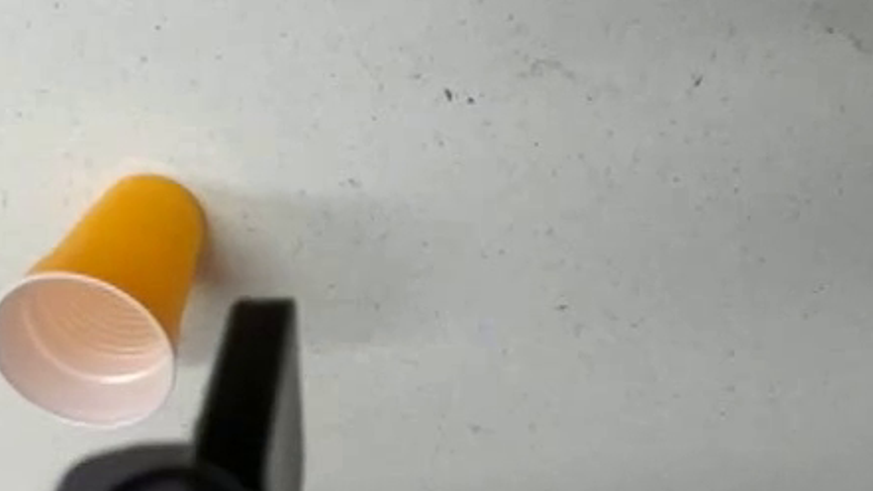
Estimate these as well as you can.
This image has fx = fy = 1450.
Input: how wide would u say the orange cup is
(in centimetres) Digits only.
Output: 7.8
Input: Along the viewing direction, how far away is the orange cup in centimetres? Digits only.
Output: 71.7
Input: Could you tell me how long the orange cup is in the real world in centimetres? Digits only.
Output: 12.0
